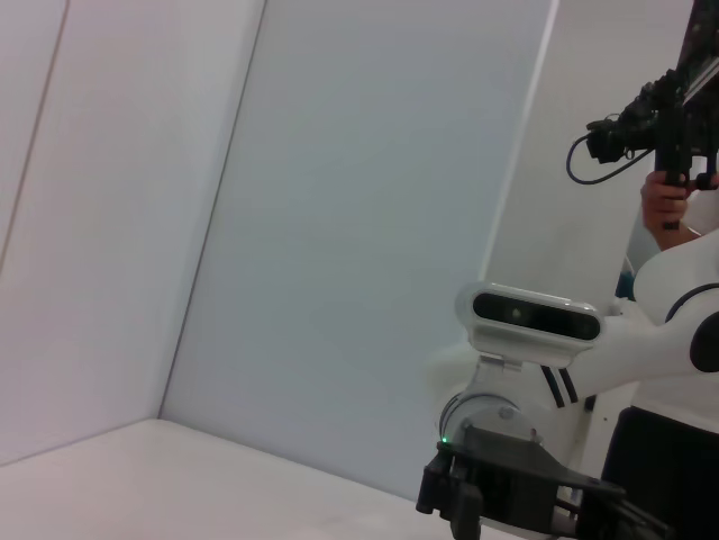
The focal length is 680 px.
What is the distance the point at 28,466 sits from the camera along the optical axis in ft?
2.289

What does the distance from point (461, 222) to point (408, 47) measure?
23.5cm

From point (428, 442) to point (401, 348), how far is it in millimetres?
128

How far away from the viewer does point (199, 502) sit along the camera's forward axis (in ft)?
2.361

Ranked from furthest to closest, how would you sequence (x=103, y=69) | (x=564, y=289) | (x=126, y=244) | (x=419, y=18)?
(x=564, y=289) > (x=419, y=18) > (x=126, y=244) > (x=103, y=69)

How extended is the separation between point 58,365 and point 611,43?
1.679m

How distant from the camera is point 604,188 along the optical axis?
5.893ft

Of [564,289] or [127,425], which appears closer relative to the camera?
[127,425]

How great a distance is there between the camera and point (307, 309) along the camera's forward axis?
0.913m

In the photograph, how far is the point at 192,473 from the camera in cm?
79.7

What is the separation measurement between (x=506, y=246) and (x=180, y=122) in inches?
47.20

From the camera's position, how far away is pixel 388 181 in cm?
87.6

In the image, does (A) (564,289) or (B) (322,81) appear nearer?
(B) (322,81)

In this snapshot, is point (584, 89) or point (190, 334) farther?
point (584, 89)

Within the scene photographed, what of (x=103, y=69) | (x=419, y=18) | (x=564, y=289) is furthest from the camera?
(x=564, y=289)

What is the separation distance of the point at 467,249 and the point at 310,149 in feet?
0.793

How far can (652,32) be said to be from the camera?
72.36 inches

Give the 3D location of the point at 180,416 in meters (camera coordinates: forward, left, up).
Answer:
(0.963, 0.241, -0.201)

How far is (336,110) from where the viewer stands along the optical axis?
89.2cm

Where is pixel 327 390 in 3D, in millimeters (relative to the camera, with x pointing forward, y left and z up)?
(922, 33, -159)

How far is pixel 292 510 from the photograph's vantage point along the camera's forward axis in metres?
0.760

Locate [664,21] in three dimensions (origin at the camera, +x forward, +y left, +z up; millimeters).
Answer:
(1834, -829, 667)

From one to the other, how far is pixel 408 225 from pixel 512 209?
40.61 inches
